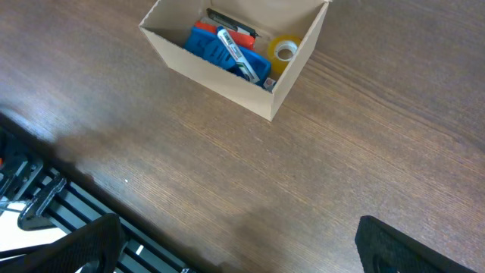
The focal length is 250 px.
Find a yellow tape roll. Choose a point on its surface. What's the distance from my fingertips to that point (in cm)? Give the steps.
Where the fingertips would meet: pixel (239, 226), depth ≈ 9.5 cm
Yellow tape roll: pixel (283, 45), depth ≈ 37.5 cm
Forward = object depth − fingertip depth = 37.5 − 9.5 = 28.0 cm
Right of the fingertips ≈ 6.7 cm
Down from the fingertips ≈ -17.2 cm
Total distance = √(forward² + right² + down²) = √(28.0² + 6.7² + (-17.2)²) = 33.5 cm
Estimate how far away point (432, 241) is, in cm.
30.6
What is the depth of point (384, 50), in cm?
37.3
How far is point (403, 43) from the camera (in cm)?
37.3
